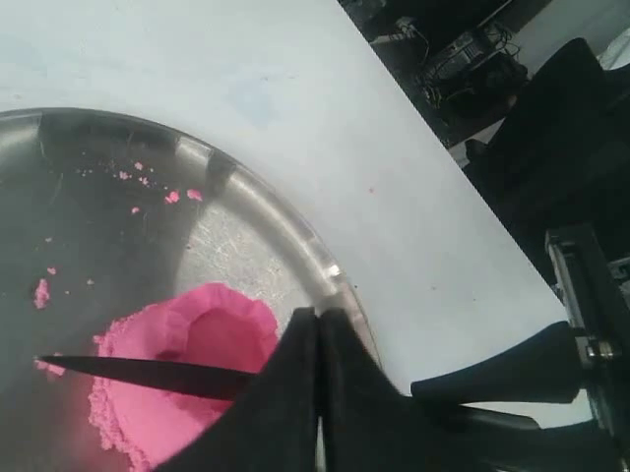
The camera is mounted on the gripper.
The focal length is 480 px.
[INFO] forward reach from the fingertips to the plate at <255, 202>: 171 millimetres
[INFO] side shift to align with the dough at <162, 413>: 56 millimetres to the left
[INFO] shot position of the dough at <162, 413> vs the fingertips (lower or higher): lower
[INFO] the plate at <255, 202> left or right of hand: left
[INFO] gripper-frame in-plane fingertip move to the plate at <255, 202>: 37 millimetres to the left, then 23 millimetres down
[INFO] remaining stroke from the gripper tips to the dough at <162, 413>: 38 millimetres
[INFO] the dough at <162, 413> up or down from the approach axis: down
